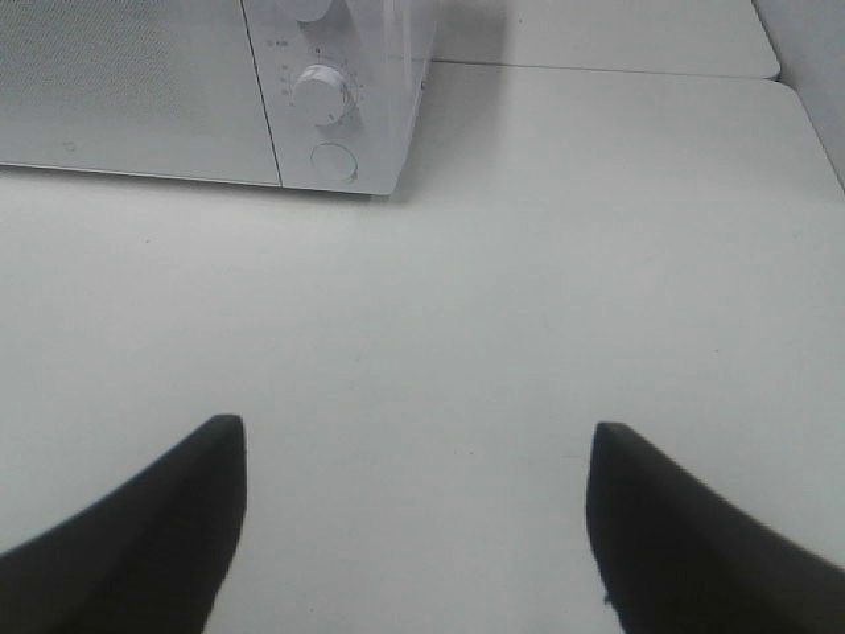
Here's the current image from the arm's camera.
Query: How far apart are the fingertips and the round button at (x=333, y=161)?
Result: That's about 395 millimetres.
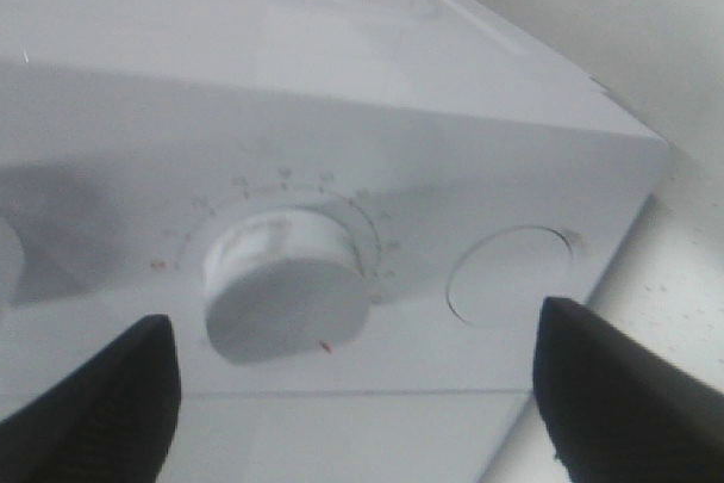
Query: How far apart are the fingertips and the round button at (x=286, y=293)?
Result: That's about 17 millimetres.
